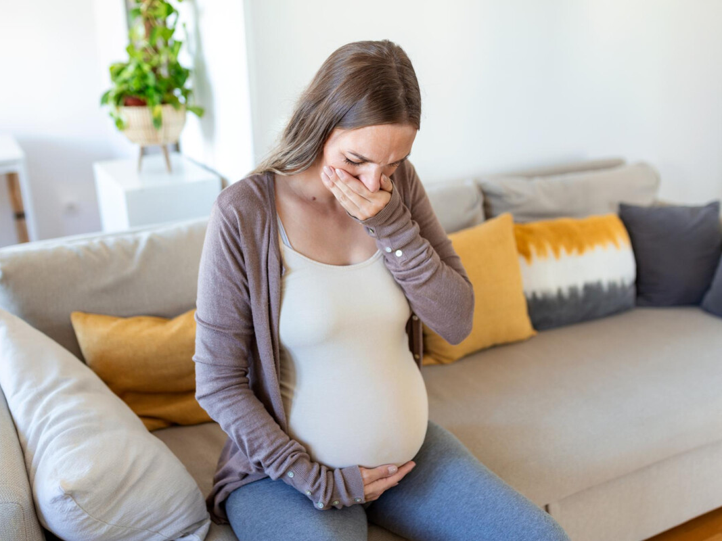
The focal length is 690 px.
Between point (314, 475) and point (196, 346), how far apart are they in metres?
0.29

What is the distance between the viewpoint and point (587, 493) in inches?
59.9

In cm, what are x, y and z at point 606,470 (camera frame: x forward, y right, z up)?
(150, 53, -43)

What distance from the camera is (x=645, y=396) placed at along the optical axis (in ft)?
5.58

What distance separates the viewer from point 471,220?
6.71 ft

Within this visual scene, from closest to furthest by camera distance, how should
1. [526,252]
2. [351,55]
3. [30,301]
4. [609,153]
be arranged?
[351,55], [30,301], [526,252], [609,153]

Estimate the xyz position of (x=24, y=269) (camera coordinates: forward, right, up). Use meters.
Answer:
(1.46, -0.72, 0.00)

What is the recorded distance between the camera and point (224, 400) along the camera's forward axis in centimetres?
112

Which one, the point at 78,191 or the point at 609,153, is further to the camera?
the point at 78,191

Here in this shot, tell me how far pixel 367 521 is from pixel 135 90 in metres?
1.55

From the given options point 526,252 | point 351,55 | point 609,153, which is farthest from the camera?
point 609,153

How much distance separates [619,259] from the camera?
2123 millimetres

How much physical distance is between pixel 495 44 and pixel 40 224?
2721mm

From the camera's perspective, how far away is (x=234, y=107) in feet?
6.69

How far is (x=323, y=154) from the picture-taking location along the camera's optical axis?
1117 mm

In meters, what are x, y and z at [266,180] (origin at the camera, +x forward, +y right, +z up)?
(1.16, -0.16, 0.15)

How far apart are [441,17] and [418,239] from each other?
1.26m

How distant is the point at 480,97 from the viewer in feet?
7.62

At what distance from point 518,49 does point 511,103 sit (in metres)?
0.18

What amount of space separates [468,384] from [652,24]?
1.68 metres

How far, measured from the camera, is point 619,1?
97.9 inches

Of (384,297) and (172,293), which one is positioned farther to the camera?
(172,293)

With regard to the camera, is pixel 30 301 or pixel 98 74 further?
pixel 98 74
